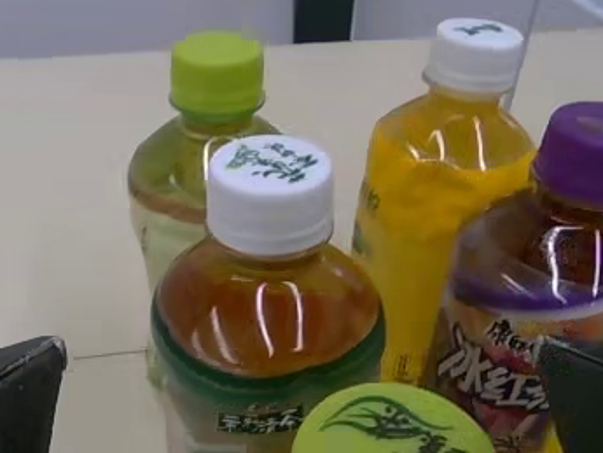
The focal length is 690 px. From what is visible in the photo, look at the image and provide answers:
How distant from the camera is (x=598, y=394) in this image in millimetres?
88

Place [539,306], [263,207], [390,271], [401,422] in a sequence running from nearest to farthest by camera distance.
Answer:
[401,422], [263,207], [539,306], [390,271]

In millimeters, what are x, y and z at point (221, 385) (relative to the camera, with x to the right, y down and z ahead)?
(-19, 38, 162)

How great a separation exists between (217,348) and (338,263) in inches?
1.46

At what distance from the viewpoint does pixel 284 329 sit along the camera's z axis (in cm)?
16.2

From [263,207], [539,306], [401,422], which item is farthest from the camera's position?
[539,306]

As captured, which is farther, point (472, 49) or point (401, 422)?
point (472, 49)

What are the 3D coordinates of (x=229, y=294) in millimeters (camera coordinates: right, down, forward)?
(-17, 17, 164)

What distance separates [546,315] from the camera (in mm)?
187

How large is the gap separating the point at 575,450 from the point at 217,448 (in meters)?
0.103

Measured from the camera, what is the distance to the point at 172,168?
22.4cm

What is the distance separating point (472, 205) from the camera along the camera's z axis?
9.45 inches

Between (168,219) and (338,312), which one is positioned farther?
(168,219)

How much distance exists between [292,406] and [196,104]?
0.326 feet

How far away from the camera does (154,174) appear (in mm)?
226

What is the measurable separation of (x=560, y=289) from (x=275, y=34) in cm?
68.4

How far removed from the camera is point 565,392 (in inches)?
3.78

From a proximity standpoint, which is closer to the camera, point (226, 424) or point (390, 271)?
point (226, 424)

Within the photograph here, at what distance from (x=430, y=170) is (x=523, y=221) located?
4.9 cm

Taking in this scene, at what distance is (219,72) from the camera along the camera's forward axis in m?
0.209

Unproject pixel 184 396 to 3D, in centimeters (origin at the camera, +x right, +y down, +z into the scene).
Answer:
(-2.9, 4.3, 16.9)

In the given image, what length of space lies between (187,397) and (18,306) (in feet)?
0.677

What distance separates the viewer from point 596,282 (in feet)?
0.610
